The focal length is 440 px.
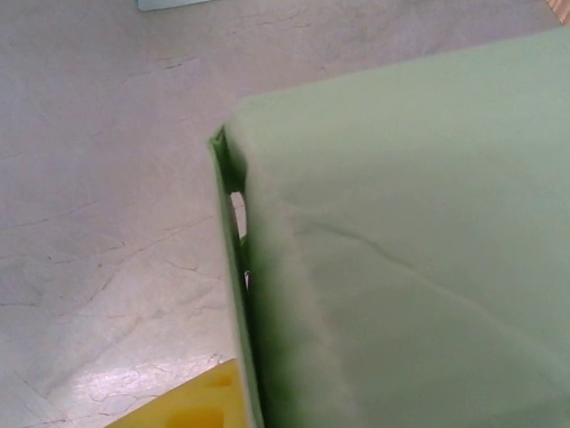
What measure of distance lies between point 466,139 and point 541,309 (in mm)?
31

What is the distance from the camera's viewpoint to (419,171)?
7.3 centimetres

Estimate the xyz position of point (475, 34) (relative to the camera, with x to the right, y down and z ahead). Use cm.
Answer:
(11.3, -10.7, 26.8)

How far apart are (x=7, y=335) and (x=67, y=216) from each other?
0.070 m

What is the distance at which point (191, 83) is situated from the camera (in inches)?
8.98

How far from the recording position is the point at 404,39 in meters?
0.256

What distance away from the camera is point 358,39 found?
249 millimetres

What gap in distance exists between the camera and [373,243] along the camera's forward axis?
0.066 m

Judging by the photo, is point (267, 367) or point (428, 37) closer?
point (267, 367)

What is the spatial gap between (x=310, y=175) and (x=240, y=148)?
0.015 metres

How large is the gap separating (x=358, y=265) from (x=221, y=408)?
3.2cm

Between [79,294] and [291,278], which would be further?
[79,294]

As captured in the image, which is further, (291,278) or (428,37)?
(428,37)

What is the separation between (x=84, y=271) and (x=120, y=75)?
0.102 metres

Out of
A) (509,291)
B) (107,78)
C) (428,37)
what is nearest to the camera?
(509,291)

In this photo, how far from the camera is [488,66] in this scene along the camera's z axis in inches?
3.43

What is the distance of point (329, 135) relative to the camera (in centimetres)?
7.8

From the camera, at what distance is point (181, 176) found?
23.3 centimetres

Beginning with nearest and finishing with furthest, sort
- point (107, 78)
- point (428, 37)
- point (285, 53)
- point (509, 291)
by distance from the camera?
point (509, 291), point (107, 78), point (285, 53), point (428, 37)

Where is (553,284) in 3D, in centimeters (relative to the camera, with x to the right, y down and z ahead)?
(3.7, 1.0, 6.2)

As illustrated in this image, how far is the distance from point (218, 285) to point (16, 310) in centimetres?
10.5

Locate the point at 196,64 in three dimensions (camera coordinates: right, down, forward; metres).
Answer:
(-0.046, -0.077, 0.227)

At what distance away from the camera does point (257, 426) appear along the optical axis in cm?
6.4
